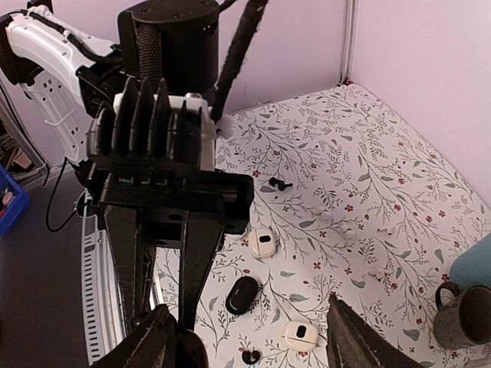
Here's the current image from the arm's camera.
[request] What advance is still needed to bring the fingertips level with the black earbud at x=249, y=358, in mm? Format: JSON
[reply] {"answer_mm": 123}
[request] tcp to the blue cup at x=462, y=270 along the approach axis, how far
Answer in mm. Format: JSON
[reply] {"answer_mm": 156}
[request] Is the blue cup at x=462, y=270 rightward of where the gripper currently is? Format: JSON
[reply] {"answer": true}
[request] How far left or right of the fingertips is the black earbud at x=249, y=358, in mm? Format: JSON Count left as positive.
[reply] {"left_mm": -4}
